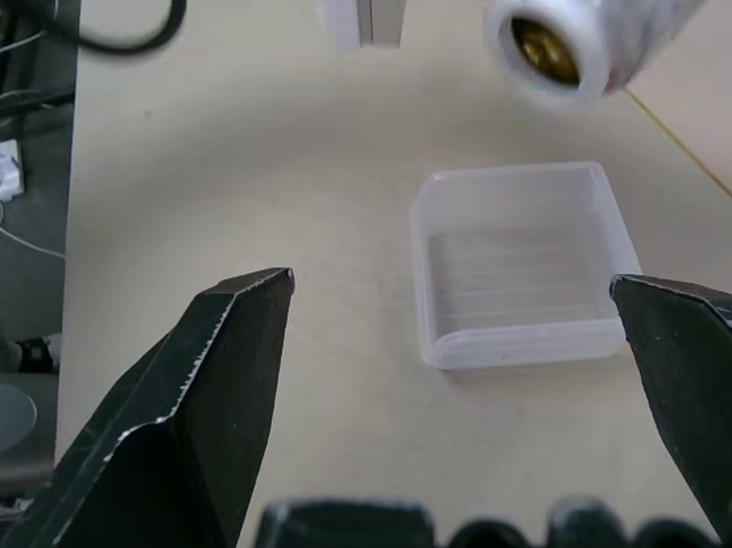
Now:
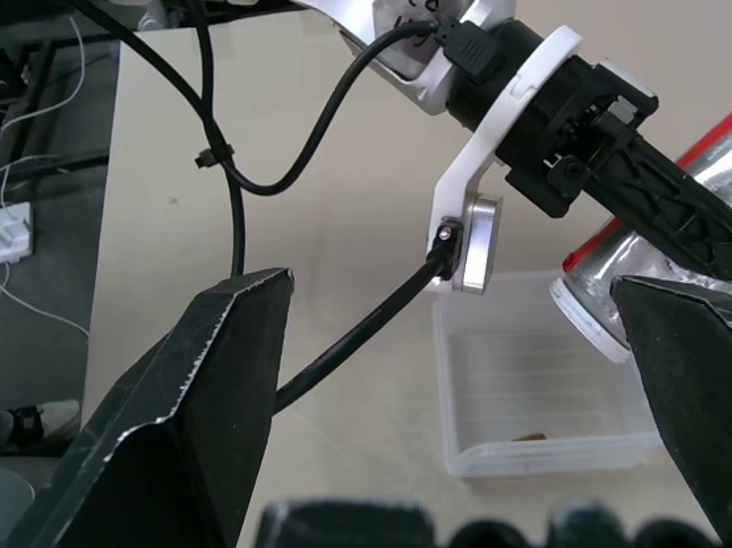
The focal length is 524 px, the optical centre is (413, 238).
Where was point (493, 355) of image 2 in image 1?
[473, 255]
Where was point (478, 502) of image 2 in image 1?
[455, 392]
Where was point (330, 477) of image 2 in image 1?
[310, 372]
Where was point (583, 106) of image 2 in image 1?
moved
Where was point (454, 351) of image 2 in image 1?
[433, 252]
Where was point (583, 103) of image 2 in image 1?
moved
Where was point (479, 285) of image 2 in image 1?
moved
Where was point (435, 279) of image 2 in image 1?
moved
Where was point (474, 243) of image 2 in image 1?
moved
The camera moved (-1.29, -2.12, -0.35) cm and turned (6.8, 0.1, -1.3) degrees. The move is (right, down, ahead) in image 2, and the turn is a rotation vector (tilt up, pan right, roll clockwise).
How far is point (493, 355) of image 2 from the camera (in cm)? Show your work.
Match in image 1: (473, 255)
Lens distortion: small
With the camera's turn undone = (473, 255) rotated by (-6.8, -0.1, 1.3) degrees = (472, 319)
Parallax in y = 319 - 355 = -36 px
Pixels from centre = 319 - 238 = 81 px
Depth = (focal length · move down - pixels from centre · move ahead) / parallax = (524 · (-2.12) - 81 · (-0.35)) / (-36) = (-1110.88 - (-28.35)) / (-36) = -1082.53 / (-36) = 30.1 cm
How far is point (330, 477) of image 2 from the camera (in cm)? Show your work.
Match in image 1: (310, 372)
Lens distortion: small
With the camera's turn undone = (310, 372) rotated by (-6.8, -0.1, 1.3) degrees = (301, 438)
Parallax in y = 438 - 477 = -39 px
Pixels from centre = 438 - 238 = 200 px
Depth = (focal length · move down - pixels from centre · move ahead) / parallax = (524 · (-2.12) - 200 · (-0.35)) / (-39) = (-1110.88 - (-70)) / (-39) = -1040.88 / (-39) = 26.7 cm
